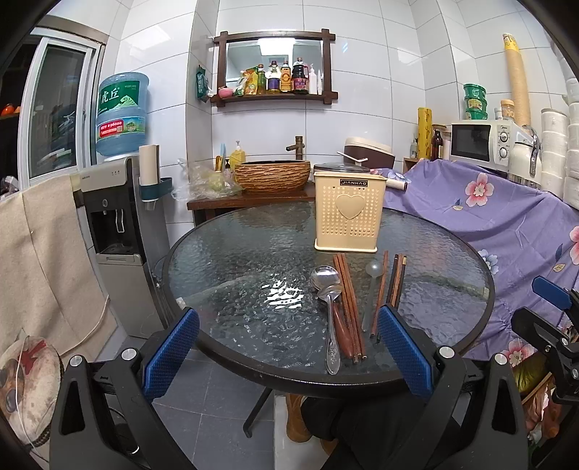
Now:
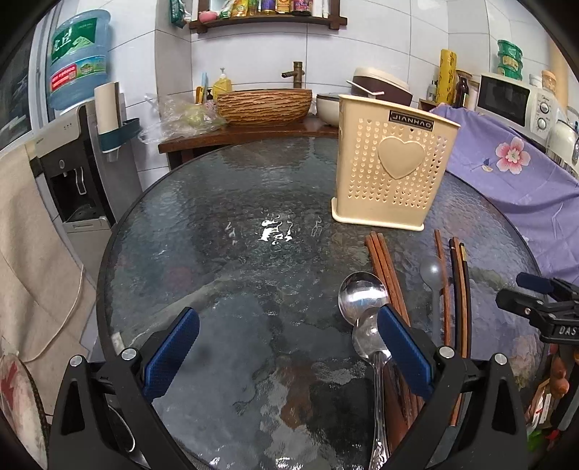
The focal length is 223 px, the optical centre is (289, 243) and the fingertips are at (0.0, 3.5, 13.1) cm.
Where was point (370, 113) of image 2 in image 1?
[329, 182]
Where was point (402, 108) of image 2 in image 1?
[348, 176]
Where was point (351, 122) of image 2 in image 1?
[319, 188]
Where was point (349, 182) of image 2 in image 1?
[322, 224]
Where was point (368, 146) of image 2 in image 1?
[330, 201]
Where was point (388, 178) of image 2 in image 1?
[345, 219]
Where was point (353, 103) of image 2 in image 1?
[318, 178]
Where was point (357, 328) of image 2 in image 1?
[321, 292]
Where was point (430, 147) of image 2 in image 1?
[368, 196]
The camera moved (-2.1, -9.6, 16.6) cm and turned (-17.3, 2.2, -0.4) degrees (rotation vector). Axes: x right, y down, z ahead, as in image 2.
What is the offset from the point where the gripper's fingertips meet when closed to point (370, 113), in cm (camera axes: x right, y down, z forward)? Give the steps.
Same point in image 1: (329, 182)
Lens distortion: too large to triangulate
Depth by eye ≈ 18.6 cm
Right of the camera ≈ 8.2 cm
Down from the camera ≈ -13.1 cm
Offset = (right, down, depth) - fingertips = (8.2, -13.1, 18.6) - (0.0, 3.5, 13.1) = (8.2, -16.6, 5.5) cm
If I closed now, would that point be between the fingertips? no
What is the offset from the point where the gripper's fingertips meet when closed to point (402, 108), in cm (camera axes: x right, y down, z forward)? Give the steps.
Same point in image 1: (348, 176)
Lens distortion: too large to triangulate
Depth by eye ≈ 17.3 cm
Right of the camera ≈ 11.5 cm
Down from the camera ≈ -13.7 cm
Offset = (right, down, depth) - fingertips = (11.5, -13.7, 17.3) - (0.0, 3.5, 13.1) = (11.5, -17.2, 4.2) cm
If I closed now, would that point be between the fingertips? no
